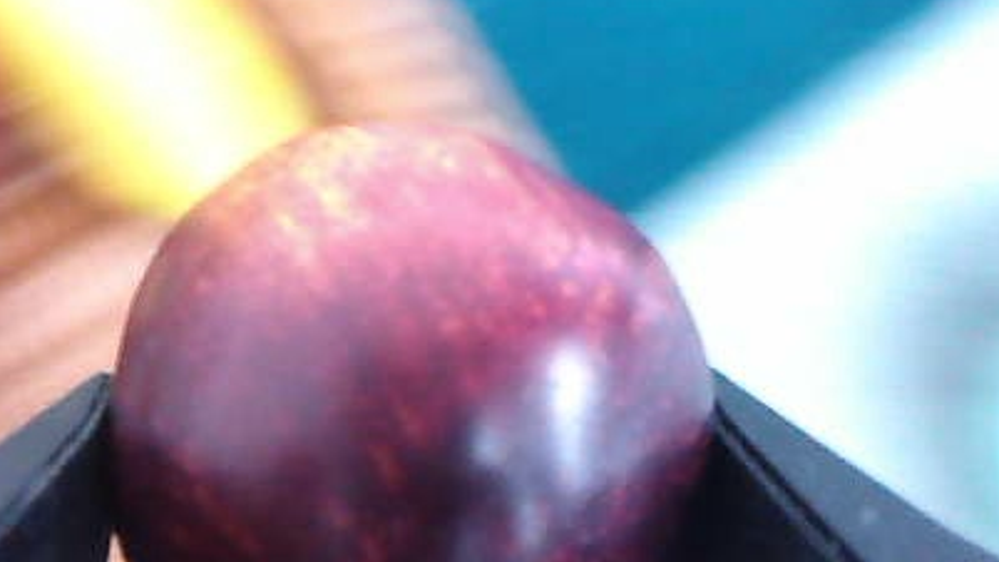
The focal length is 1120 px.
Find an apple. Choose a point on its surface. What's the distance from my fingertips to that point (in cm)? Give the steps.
Where the fingertips would meet: pixel (415, 400), depth ~ 12.3 cm
Apple: pixel (413, 389), depth ~ 9.8 cm
Forward = object depth - fingertip depth = 9.8 - 12.3 = -2.5 cm
Right of the fingertips ~ 0.0 cm
Down from the fingertips ~ -0.7 cm
Total distance = sqrt(forward**2 + right**2 + down**2) = sqrt((-2.5)**2 + 0.0**2 + (-0.7)**2) = 2.6 cm
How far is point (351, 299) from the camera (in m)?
0.101
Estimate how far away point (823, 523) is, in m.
0.087
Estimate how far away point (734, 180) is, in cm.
30.6
